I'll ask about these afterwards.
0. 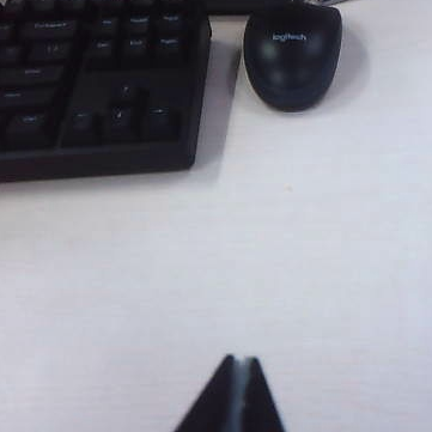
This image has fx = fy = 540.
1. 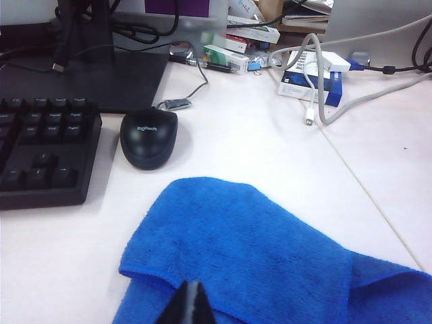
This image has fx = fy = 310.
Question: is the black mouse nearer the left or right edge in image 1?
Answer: left

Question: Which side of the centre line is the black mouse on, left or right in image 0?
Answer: right

